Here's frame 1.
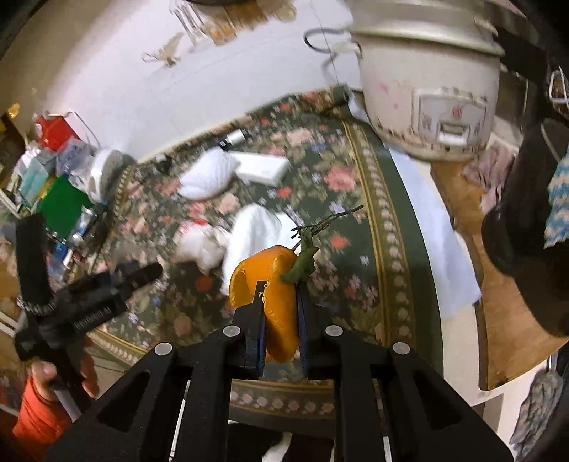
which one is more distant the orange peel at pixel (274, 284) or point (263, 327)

orange peel at pixel (274, 284)

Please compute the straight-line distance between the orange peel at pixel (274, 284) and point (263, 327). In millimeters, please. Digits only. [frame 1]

24

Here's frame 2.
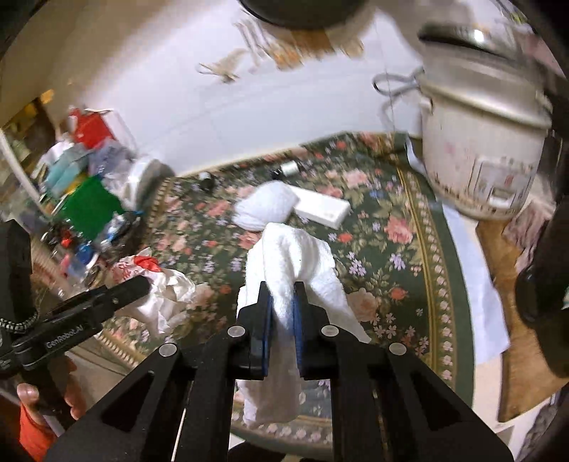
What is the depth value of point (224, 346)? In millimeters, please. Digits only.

68

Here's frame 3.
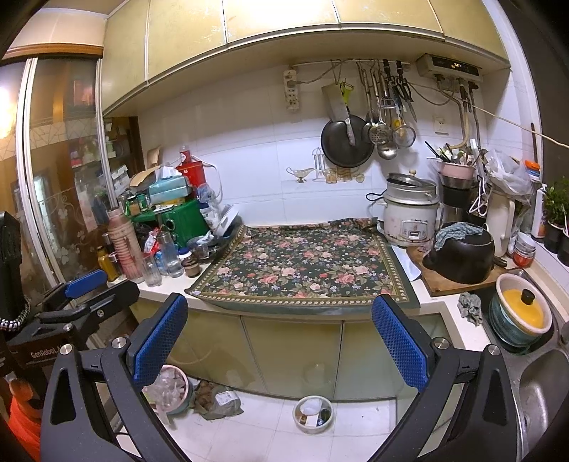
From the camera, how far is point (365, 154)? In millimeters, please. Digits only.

854

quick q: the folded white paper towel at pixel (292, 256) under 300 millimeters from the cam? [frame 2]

Yep

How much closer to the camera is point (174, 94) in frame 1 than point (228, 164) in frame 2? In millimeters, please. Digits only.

156

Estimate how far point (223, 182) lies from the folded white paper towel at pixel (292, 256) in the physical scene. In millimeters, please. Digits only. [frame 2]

520

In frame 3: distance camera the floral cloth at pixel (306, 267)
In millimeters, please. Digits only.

786

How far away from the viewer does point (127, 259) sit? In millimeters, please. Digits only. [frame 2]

168

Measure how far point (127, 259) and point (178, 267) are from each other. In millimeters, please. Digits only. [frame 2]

265

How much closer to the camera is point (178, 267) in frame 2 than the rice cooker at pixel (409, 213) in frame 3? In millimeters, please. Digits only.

293

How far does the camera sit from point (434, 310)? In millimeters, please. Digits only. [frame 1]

171

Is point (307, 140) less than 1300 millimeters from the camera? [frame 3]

Yep

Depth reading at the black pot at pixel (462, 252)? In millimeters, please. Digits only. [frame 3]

475

